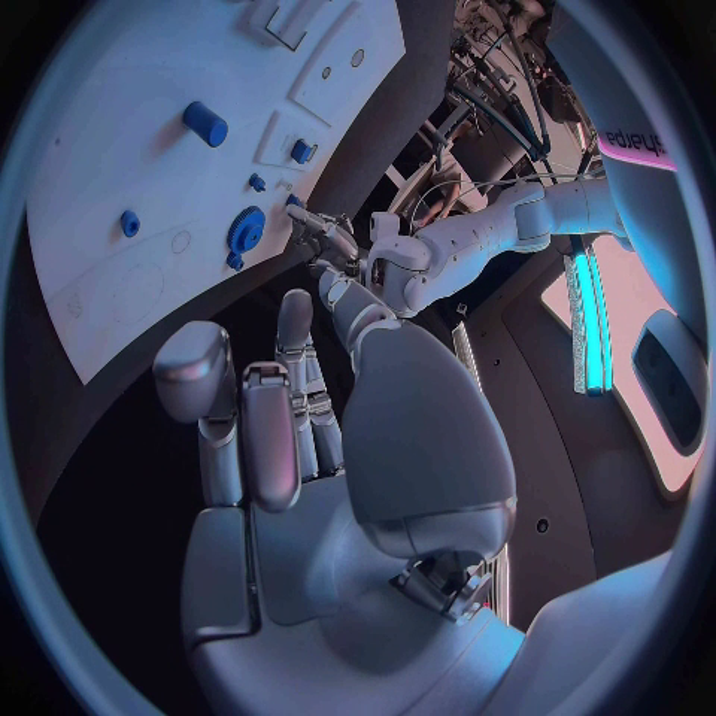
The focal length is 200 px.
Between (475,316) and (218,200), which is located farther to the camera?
(475,316)

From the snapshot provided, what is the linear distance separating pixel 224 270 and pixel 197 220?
10.9 cm

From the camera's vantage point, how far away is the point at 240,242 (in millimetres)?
227

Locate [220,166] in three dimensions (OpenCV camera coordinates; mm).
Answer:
(-125, -146, 133)

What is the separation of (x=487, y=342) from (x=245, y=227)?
2520 mm

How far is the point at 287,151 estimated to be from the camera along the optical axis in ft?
0.61

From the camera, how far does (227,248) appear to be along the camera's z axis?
9.06 inches

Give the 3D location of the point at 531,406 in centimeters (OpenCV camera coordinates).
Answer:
(145.0, 31.5, 121.9)

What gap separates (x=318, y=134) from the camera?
20.6 cm

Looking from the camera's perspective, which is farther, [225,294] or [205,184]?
[225,294]

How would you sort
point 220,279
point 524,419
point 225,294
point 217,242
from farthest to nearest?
point 524,419, point 225,294, point 220,279, point 217,242

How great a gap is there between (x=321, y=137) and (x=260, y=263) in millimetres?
219

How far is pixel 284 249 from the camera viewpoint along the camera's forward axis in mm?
411

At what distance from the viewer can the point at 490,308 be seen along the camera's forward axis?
229.5 cm

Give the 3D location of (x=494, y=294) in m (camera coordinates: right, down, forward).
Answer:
(1.987, -0.706, 2.341)

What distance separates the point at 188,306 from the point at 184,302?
2.4cm

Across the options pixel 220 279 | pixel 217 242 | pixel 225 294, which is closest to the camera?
pixel 217 242

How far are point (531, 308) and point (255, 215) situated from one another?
2.55 meters

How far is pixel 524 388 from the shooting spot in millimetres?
1355

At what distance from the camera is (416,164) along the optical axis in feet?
4.32

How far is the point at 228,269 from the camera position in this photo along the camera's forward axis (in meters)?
0.26

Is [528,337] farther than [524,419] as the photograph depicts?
Yes

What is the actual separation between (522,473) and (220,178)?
70.84 inches
